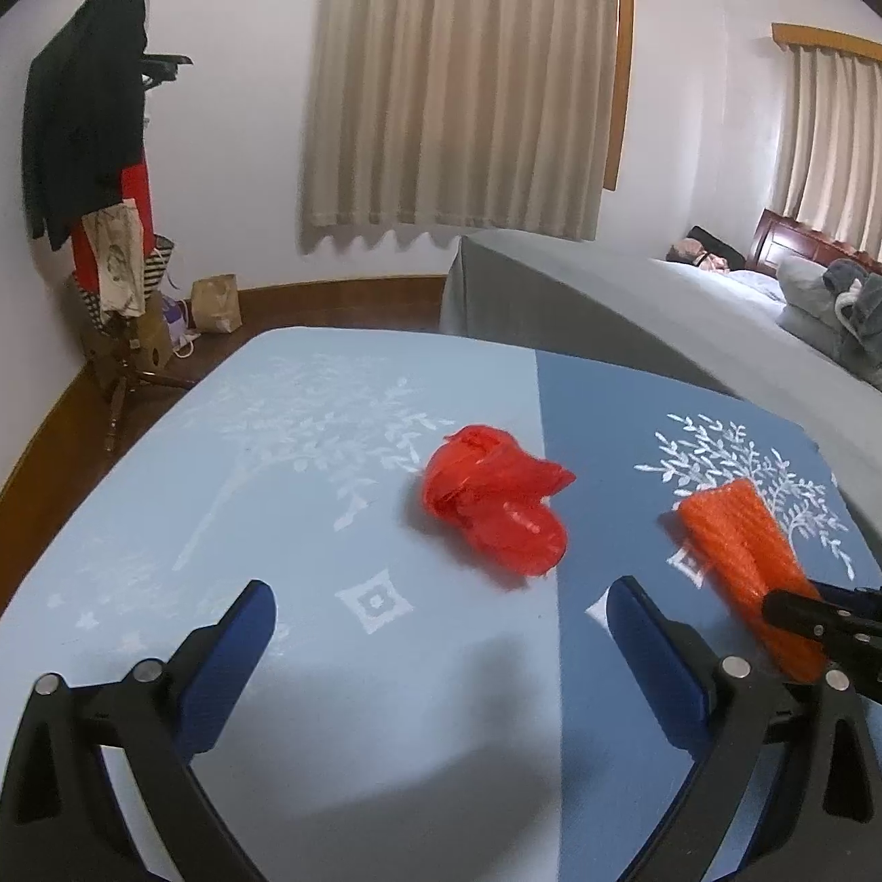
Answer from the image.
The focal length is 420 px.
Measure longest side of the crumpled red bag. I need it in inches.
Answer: 2.8
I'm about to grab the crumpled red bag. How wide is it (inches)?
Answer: 1.9
